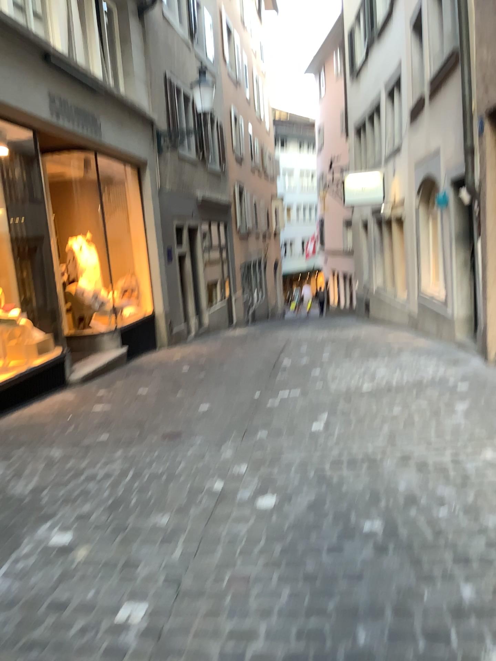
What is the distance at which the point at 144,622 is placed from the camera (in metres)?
2.13

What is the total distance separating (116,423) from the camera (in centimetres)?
478

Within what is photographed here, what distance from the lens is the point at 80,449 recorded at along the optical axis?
4.19 meters

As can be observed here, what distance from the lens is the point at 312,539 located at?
2693mm

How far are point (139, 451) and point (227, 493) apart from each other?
1.02 metres

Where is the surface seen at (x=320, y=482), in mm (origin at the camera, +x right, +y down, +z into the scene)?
(453, 984, 3393)

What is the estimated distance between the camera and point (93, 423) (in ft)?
15.8

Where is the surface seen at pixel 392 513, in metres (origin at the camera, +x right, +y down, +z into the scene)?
(0.77, 1.00, 2.89)

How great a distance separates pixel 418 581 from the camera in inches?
89.4

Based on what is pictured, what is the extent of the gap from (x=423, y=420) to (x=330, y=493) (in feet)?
5.21

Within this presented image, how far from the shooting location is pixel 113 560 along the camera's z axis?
2594 millimetres

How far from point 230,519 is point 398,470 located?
117 centimetres

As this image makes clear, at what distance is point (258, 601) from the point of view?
7.29ft

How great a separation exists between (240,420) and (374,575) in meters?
2.56

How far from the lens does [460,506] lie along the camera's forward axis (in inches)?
115

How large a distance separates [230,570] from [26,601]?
861mm

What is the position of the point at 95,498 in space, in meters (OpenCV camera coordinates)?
(-0.91, 1.06, 3.32)
